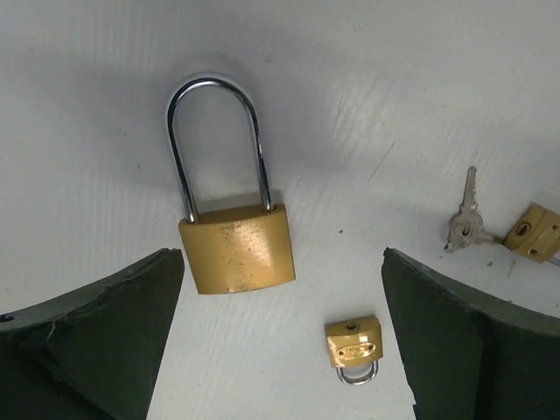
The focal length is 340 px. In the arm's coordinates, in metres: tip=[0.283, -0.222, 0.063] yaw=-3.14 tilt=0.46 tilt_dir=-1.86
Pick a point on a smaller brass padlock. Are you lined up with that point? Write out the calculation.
Smaller brass padlock: at (354, 340)
Spot straight below the gripper: (273, 223)
Gap right in the image ≈ 0.053 m
Gap up in the image ≈ -0.090 m
Image right, in the arm's axes = (cos(yaw), sin(yaw)) = (cos(-3.14), sin(-3.14)) = (-1.000, -0.002)
Image up, in the arm's axes = (-sin(yaw), cos(yaw)) = (0.002, -1.000)
Move = gap right · image right + gap up · image up = 0.053 · (-1.000, -0.002) + (-0.090) · (0.002, -1.000) = (-0.053, 0.090) m
Goal = tip + move = (0.283, -0.222) + (-0.053, 0.090) = (0.230, -0.132) m
Length of the move = √((-0.053)² + 0.090²) = 0.104 m
Lined up (within 0.02 m)? 0.104 ≥ 0.02, so no
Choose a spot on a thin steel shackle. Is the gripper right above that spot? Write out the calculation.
Thin steel shackle: at (203, 79)
Spot straight below the gripper: (273, 223)
Gap right in the image ≈ -0.030 m
Gap up in the image ≈ 0.069 m
Image right, in the arm's axes = (cos(yaw), sin(yaw)) = (cos(-3.14), sin(-3.14)) = (-1.000, -0.002)
Image up, in the arm's axes = (-sin(yaw), cos(yaw)) = (0.002, -1.000)
Move = gap right · image right + gap up · image up = -0.030 · (-1.000, -0.002) + 0.069 · (0.002, -1.000) = (0.030, -0.069) m
Goal = tip + move = (0.283, -0.222) + (0.030, -0.069) = (0.313, -0.291) m
Length of the move = √(0.030² + (-0.069)²) = 0.075 m
Lined up (within 0.02 m)? 0.075 ≥ 0.02, so no
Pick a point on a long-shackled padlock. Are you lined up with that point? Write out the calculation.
Long-shackled padlock: at (238, 248)
Spot straight below the gripper: (273, 223)
Gap right in the image ≈ -0.019 m
Gap up in the image ≈ -0.013 m
Image right, in the arm's axes = (cos(yaw), sin(yaw)) = (cos(-3.14), sin(-3.14)) = (-1.000, -0.002)
Image up, in the arm's axes = (-sin(yaw), cos(yaw)) = (0.002, -1.000)
Move = gap right · image right + gap up · image up = -0.019 · (-1.000, -0.002) + (-0.013) · (0.002, -1.000) = (0.019, 0.013) m
Goal = tip + move = (0.283, -0.222) + (0.019, 0.013) = (0.302, -0.209) m
Length of the move = √(0.019² + 0.013²) = 0.023 m
Lined up (within 0.02 m)? 0.023 ≥ 0.02, so no
